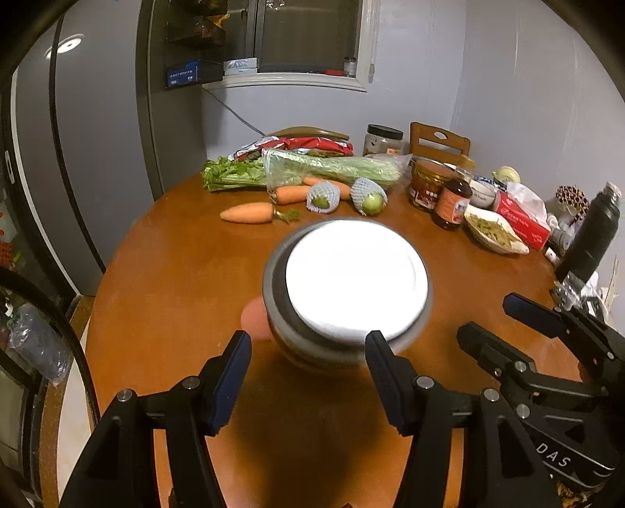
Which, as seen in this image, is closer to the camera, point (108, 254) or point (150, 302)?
point (150, 302)

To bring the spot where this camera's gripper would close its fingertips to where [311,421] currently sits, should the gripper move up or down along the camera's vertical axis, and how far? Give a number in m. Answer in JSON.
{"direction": "down", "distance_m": 0.088}

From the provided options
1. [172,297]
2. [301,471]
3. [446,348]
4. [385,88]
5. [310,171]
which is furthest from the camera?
[385,88]

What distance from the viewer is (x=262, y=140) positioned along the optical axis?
528mm

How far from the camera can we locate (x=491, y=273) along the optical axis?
1.098ft

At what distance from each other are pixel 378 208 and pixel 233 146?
1192mm

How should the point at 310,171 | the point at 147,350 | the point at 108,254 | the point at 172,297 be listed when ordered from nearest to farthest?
1. the point at 147,350
2. the point at 172,297
3. the point at 310,171
4. the point at 108,254

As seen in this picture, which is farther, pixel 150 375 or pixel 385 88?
pixel 385 88

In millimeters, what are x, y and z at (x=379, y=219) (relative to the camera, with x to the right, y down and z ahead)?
(127, -99, 418)

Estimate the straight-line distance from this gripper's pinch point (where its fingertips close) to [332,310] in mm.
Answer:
35

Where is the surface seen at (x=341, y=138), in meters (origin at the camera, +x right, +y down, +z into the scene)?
(0.183, -0.779, 1.221)

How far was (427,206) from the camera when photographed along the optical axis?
0.452 metres

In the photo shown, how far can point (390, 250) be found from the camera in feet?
0.618

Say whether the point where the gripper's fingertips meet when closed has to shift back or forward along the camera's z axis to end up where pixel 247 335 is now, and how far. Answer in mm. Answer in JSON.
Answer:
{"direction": "back", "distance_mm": 18}

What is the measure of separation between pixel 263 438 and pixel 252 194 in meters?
0.417

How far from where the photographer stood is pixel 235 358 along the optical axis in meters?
0.094

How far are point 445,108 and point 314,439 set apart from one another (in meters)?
1.754

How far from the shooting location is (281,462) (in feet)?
0.471

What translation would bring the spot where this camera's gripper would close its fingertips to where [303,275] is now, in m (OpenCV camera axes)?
(-0.005, -0.033, 0.048)

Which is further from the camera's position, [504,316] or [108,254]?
[108,254]

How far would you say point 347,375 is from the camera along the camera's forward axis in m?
0.205

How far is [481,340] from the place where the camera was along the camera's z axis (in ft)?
0.339

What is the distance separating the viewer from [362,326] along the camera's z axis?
0.500ft

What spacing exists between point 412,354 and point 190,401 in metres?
0.221

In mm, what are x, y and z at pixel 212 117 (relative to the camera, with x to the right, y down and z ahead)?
(-555, -881, 1065)

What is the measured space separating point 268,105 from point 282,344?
135.2 cm

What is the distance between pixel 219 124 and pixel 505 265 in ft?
4.720
